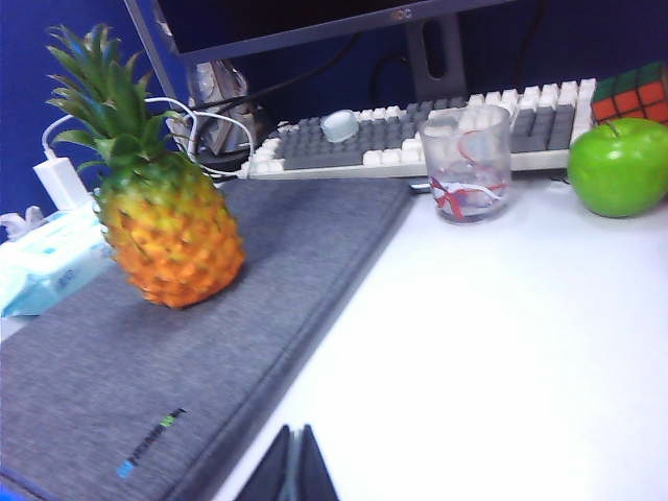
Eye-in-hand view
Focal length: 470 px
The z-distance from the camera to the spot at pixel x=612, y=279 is 34.1 cm.
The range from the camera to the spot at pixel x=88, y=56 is 33.9 cm.
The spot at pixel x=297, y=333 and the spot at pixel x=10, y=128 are 58.0 cm apart.
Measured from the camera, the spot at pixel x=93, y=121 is 35.1 cm away.
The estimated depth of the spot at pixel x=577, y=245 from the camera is 38.2 cm.
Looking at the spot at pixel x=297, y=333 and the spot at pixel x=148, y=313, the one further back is the spot at pixel x=148, y=313.
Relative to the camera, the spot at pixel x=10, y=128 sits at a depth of 66.3 cm.
